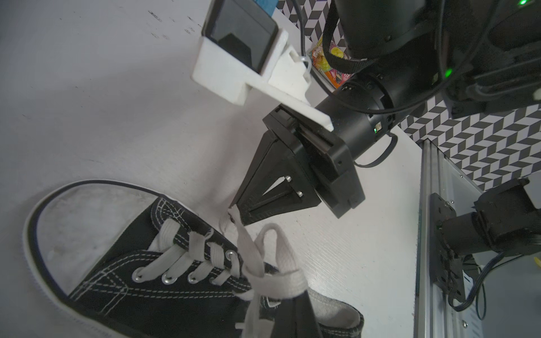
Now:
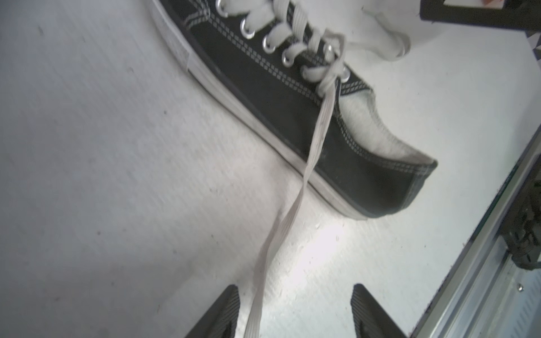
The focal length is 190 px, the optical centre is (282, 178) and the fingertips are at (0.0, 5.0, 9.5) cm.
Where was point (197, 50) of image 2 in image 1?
[120, 330]
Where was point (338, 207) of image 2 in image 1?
out of view
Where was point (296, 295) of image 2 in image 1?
out of view
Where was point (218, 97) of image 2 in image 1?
out of view
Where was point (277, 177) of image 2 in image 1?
out of view
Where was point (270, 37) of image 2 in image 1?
[194, 273]
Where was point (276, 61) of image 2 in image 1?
[205, 286]
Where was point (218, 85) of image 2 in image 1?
out of view
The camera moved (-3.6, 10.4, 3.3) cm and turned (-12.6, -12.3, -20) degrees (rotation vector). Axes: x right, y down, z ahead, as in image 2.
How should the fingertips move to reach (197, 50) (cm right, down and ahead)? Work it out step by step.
Same point in image 1: (120, 330)
Lens distortion: small, but non-square pixels can throw off triangulation
Depth ≈ 12.0 cm
Right of the camera ≈ -5.4 cm
Down from the camera ≈ -7.6 cm
From the fingertips = (right, down, depth) - fingertips = (-5.4, -7.6, 12.0) - (0.0, 5.0, 9.5) = (-5.4, -12.6, 2.5) cm
Between the fingers? no
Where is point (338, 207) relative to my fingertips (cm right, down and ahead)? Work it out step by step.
Same point in image 1: out of view, so can't triangulate
Depth ≈ 15.3 cm
Right of the camera = (x - centre x) * depth / focal length = (338 - 282) * 15.3 / 190 = 4.5 cm
Down from the camera = (y - centre y) * depth / focal length = (207 - 178) * 15.3 / 190 = 2.3 cm
From the fingertips = (right, down, depth) - fingertips = (4.5, 2.3, 15.3) - (0.0, 5.0, 9.5) = (4.5, -2.7, 5.8) cm
Between the fingers? no
